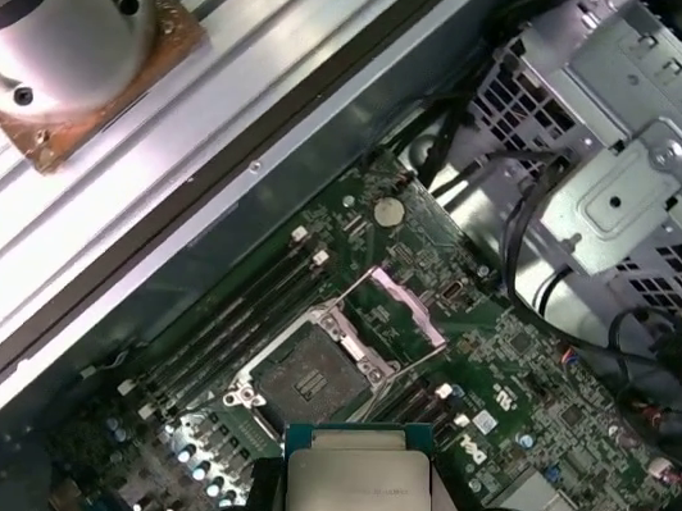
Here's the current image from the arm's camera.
Between the surface at (495, 233) and the surface at (10, 0), the one closer to the camera is the surface at (10, 0).
The camera's distance to the surface at (564, 118) comes out to 28 centimetres.
The camera's distance to the surface at (280, 255) comes out to 34 centimetres.
The camera depth at the surface at (586, 414) is 33 centimetres.
